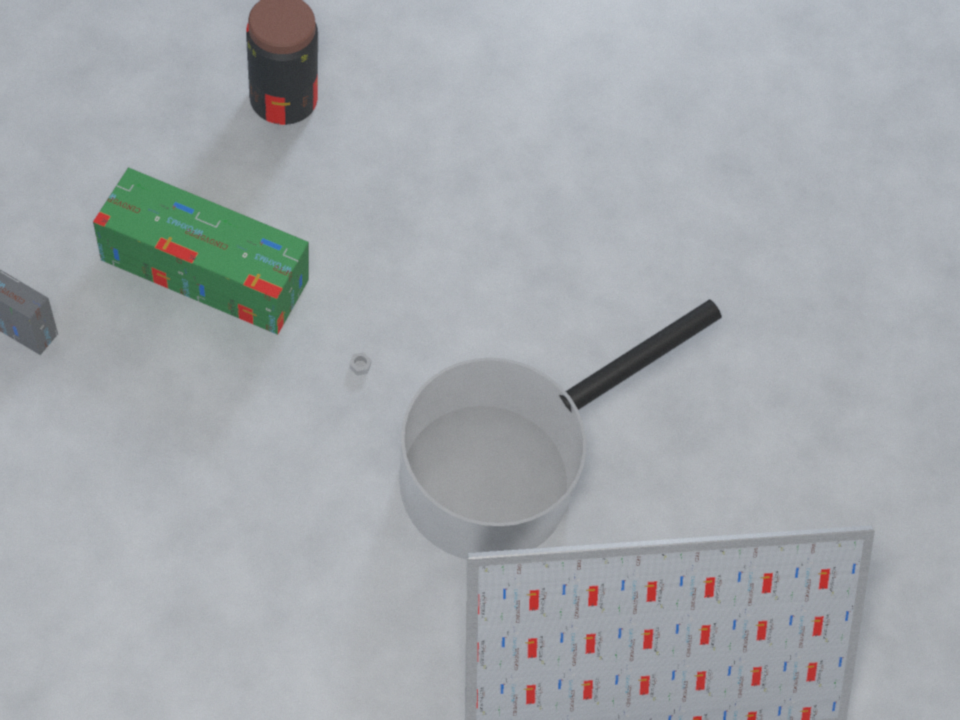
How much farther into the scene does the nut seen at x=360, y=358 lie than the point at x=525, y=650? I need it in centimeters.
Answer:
23 cm
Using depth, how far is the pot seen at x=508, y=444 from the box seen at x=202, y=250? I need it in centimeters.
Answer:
35 cm
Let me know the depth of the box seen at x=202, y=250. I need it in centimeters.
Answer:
165 cm
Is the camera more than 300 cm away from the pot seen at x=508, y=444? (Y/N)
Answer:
N
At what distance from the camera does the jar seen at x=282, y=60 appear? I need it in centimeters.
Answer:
171 cm
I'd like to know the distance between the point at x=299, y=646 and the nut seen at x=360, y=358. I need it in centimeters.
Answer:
30 cm
